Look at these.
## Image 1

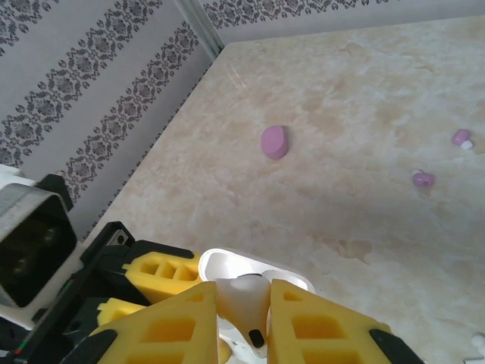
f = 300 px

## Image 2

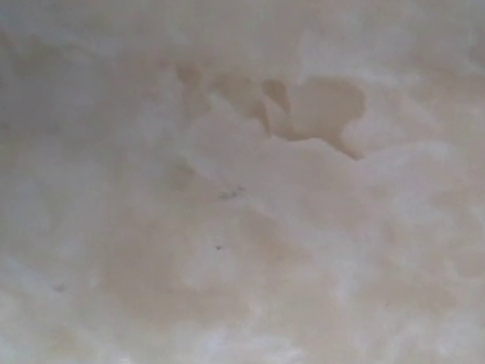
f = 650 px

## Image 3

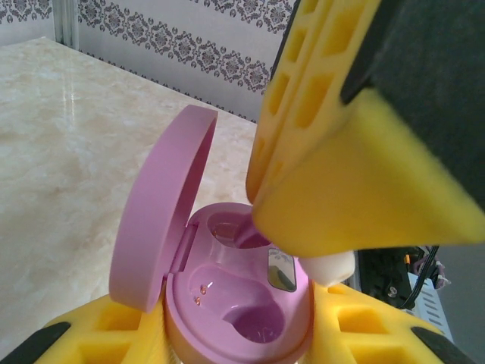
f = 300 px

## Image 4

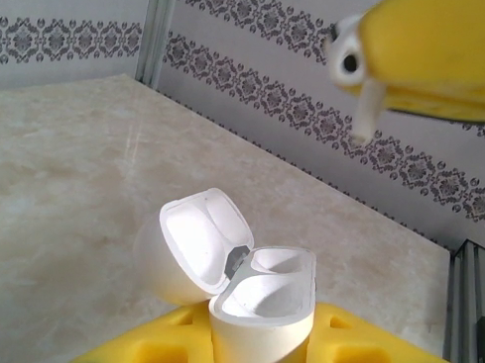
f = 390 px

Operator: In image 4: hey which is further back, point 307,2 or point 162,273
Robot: Point 307,2
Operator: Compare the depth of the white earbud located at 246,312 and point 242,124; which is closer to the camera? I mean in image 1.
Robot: The white earbud located at 246,312
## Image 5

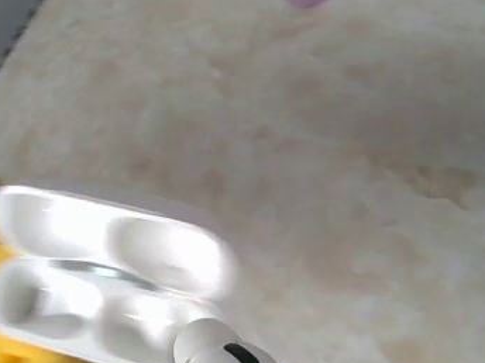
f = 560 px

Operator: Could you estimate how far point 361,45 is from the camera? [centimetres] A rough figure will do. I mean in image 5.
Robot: About 44 centimetres
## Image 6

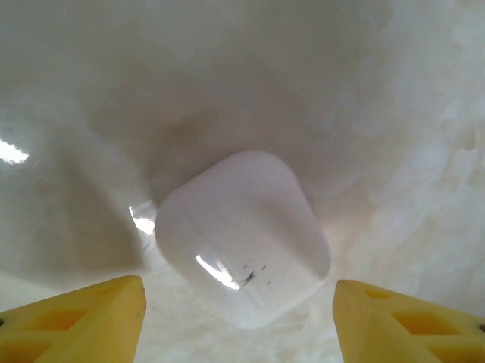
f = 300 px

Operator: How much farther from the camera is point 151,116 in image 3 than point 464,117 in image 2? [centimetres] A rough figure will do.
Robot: 34 centimetres
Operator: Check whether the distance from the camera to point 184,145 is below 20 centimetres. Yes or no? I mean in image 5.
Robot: No
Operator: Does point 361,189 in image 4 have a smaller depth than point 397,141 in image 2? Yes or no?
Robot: No
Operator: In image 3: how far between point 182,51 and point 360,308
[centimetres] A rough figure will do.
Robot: About 72 centimetres
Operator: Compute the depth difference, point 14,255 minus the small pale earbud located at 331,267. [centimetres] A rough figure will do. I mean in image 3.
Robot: About 22 centimetres
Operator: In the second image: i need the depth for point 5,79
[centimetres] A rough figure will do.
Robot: About 29 centimetres
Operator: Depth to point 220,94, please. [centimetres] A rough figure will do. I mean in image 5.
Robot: About 48 centimetres
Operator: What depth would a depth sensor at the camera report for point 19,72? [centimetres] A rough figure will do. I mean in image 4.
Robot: About 64 centimetres
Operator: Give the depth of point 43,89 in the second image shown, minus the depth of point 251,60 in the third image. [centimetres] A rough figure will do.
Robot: -38 centimetres
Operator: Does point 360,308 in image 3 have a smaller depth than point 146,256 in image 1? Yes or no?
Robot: Yes
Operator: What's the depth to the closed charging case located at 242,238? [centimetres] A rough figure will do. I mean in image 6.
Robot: About 9 centimetres
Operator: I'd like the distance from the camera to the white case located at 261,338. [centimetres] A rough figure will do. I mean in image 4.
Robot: About 7 centimetres
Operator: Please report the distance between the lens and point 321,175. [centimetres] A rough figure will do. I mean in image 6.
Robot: About 11 centimetres
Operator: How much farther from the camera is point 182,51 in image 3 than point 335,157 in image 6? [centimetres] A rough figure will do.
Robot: 58 centimetres
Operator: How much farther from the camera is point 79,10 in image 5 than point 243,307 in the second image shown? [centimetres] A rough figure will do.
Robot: 37 centimetres
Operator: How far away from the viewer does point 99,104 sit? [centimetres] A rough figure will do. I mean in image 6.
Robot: About 8 centimetres
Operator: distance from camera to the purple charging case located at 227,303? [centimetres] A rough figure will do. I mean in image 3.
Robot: About 8 centimetres
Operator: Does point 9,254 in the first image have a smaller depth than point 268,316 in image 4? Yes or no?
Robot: No
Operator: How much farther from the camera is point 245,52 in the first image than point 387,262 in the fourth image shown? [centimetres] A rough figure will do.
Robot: 21 centimetres
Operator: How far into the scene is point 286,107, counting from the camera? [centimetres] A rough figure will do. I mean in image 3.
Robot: About 7 centimetres
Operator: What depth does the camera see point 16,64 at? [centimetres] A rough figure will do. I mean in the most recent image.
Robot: About 7 centimetres
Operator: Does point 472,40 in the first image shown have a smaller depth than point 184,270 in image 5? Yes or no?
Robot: No
